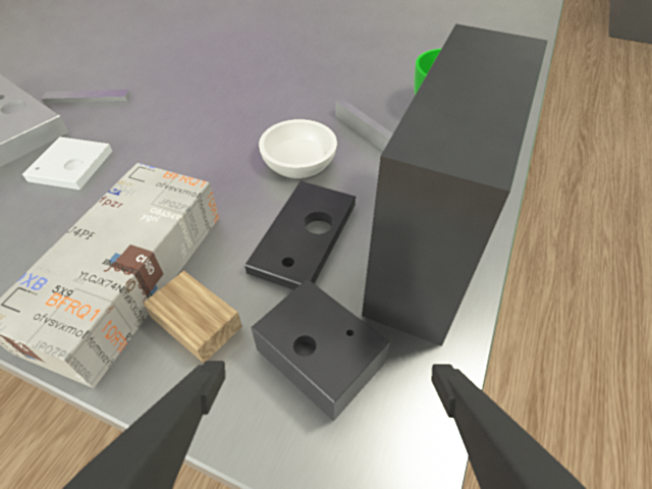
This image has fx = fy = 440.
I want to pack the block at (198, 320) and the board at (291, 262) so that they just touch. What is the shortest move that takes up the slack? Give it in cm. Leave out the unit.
3.7

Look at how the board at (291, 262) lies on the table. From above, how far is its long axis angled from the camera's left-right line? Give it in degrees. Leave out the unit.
68

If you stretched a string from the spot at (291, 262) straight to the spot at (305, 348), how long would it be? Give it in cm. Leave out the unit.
8.8

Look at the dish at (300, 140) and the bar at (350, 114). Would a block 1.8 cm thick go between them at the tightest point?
Yep

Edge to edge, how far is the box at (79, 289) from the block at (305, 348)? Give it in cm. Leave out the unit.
9.0

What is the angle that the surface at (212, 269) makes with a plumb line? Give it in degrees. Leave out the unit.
90

